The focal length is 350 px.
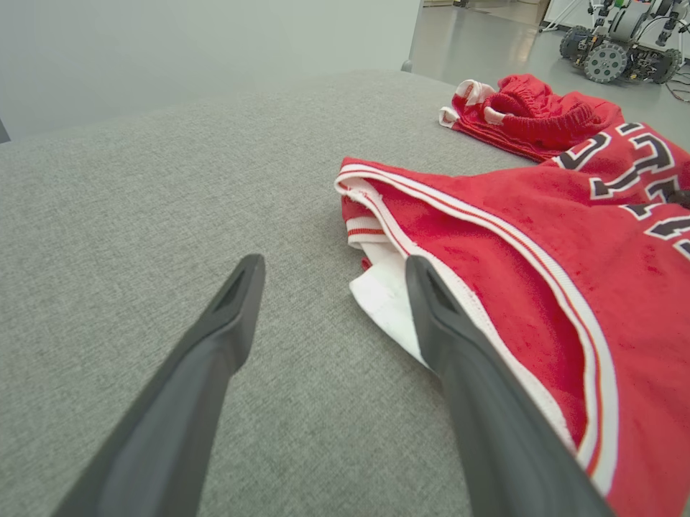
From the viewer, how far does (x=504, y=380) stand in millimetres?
69

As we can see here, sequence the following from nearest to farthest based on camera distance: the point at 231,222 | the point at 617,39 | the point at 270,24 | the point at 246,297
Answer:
the point at 246,297 < the point at 231,222 < the point at 270,24 < the point at 617,39

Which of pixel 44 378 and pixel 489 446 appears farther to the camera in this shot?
pixel 44 378

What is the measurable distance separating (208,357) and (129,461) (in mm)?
22

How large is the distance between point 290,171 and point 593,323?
7.31 inches

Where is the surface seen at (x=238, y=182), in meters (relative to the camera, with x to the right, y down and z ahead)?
(-0.067, -0.049, 0.219)

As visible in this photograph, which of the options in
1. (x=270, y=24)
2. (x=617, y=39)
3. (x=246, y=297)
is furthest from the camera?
(x=617, y=39)

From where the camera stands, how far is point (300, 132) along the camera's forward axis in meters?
0.286

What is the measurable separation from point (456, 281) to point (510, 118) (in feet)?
0.721

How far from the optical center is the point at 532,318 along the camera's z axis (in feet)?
0.494

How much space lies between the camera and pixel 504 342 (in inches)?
5.68

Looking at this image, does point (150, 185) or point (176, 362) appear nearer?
point (176, 362)

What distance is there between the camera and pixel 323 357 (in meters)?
0.144

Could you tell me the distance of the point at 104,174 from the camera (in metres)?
0.208

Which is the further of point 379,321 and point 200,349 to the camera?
point 379,321

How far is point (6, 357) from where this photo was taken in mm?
120

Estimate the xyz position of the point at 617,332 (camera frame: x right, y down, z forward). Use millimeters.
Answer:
(111, 30, 146)

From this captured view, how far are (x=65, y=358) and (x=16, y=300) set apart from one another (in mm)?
41

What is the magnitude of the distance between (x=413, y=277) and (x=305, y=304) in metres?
0.072

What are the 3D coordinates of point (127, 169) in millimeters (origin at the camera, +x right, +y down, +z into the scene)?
(-140, -57, 215)

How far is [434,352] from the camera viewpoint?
0.085 meters

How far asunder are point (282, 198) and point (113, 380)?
0.426 ft

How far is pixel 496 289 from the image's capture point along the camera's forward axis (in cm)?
15.6
